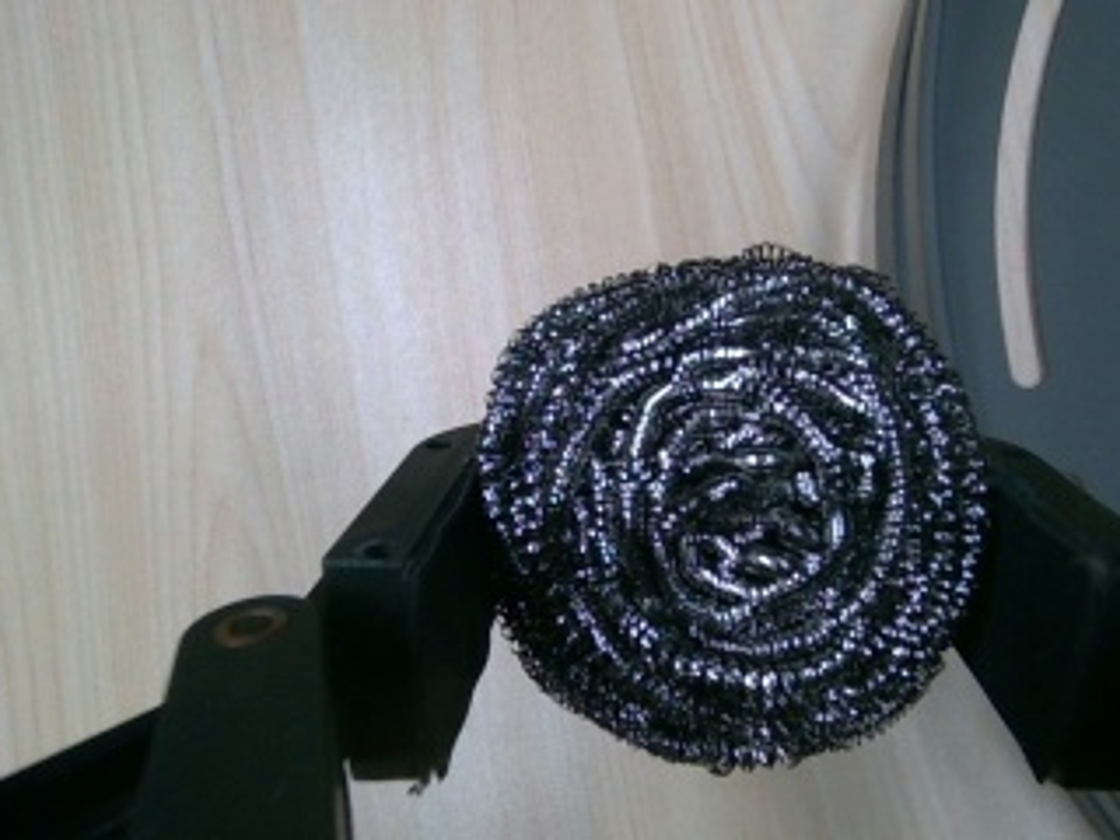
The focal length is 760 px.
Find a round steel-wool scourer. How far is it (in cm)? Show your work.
Pixel: (736, 470)
Opposite edges: (704, 261), (769, 764)
Size in pixels = √((769 − 704)² + (764 − 261)²) = 507 px
Physical size ≈ 4.7 cm
Distance = focal length × physical size / size in pixels = 760 × 4.7 / 507 = 7.0 cm
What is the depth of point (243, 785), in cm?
4.8
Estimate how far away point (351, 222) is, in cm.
19.3
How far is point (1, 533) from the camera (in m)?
0.195
